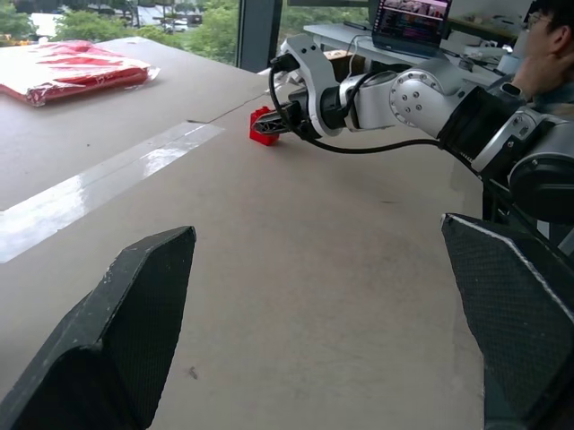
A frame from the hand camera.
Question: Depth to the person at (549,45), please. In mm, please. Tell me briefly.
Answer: The camera is 899 millimetres from the person at (549,45).

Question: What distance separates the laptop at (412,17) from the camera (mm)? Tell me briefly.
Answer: 1217 millimetres or so.

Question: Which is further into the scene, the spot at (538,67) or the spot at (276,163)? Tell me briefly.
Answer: The spot at (538,67) is further.

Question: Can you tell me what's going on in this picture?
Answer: A silver and black robot arm reaches across a pale tabletop to a small red object, with windows, a laptop and a person in the background and dark gripper fingers in the foreground.

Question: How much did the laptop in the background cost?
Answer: The photo can't tell me that.

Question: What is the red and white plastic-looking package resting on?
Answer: The pale tabletop.

